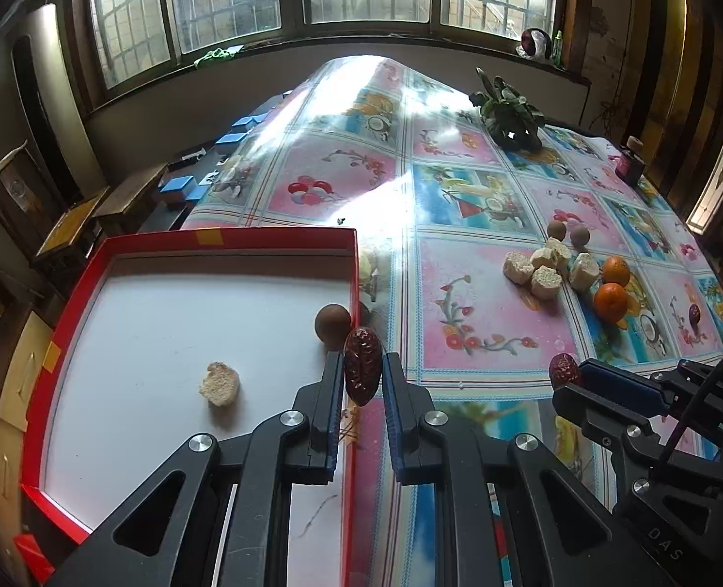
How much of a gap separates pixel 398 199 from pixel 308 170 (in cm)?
10.4

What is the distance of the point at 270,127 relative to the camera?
0.335 metres

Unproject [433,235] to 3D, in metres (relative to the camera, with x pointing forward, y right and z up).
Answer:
(0.266, 0.066, 0.054)

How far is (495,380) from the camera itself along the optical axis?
0.180 meters

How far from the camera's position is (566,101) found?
0.963 metres

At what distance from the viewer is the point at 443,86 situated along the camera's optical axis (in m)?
0.480

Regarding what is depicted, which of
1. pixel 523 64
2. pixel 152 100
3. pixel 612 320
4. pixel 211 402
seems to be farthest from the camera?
pixel 152 100

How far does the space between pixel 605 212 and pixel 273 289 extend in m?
0.425

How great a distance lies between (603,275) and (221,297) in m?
0.351

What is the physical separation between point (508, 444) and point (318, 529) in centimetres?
12.0

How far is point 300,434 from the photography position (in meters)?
0.076

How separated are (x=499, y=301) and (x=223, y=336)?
20.9cm

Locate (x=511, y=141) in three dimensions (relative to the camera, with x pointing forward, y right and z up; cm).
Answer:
(39.3, 24.3, 24.5)

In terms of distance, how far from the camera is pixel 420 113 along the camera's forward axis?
40.8 centimetres

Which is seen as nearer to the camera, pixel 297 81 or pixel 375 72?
pixel 375 72

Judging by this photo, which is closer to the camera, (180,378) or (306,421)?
(306,421)

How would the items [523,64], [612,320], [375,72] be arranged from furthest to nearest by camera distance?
[523,64]
[375,72]
[612,320]

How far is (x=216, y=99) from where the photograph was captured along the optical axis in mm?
1053

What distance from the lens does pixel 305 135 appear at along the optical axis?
32.5 cm

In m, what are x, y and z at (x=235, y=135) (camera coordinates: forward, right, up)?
(0.354, -0.178, 0.224)

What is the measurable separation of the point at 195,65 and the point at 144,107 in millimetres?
396

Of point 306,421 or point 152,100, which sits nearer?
point 306,421

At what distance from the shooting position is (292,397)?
0.170 metres
